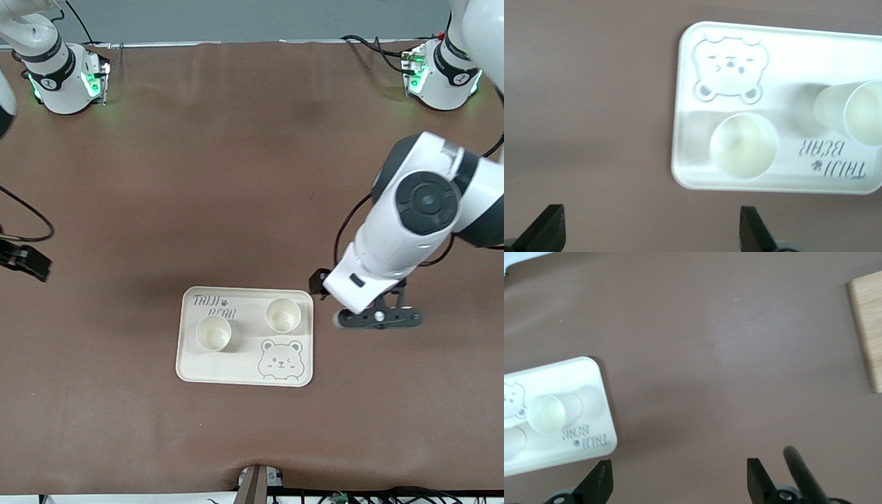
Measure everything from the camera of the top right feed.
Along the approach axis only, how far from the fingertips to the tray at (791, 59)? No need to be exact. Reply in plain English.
Projected onto the approach axis, the distance from the fingertips to the tray at (791, 59) comes to 10 in.
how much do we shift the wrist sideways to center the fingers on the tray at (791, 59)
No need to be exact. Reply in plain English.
Compared with the fingertips, the tray at (791, 59) sits off to the side by 7 in to the right.
